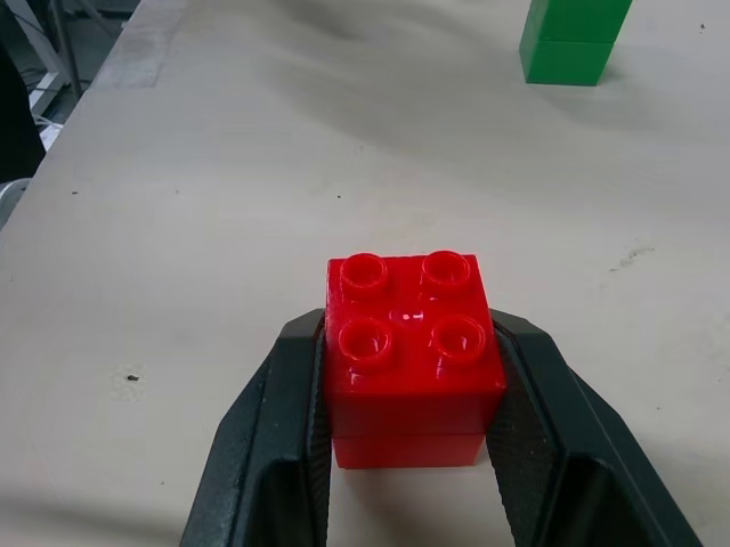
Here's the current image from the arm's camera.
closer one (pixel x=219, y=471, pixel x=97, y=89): pixel x=219, y=471
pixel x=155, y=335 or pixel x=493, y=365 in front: pixel x=493, y=365
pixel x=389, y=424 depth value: 81 mm
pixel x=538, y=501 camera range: 64 mm
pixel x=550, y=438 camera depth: 61 mm
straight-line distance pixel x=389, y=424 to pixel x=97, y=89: 199 mm
